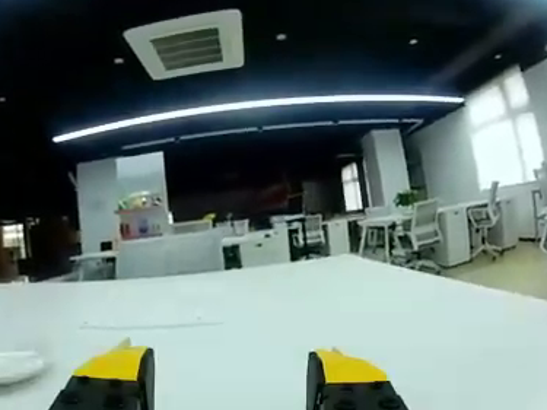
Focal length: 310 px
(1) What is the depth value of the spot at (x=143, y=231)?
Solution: Estimated at 3918 mm.
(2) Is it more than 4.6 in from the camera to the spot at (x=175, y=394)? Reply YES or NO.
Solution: YES
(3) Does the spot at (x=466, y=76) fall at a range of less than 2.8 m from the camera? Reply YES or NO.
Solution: NO
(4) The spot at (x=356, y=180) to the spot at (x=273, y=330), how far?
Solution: Just about 5379 mm.
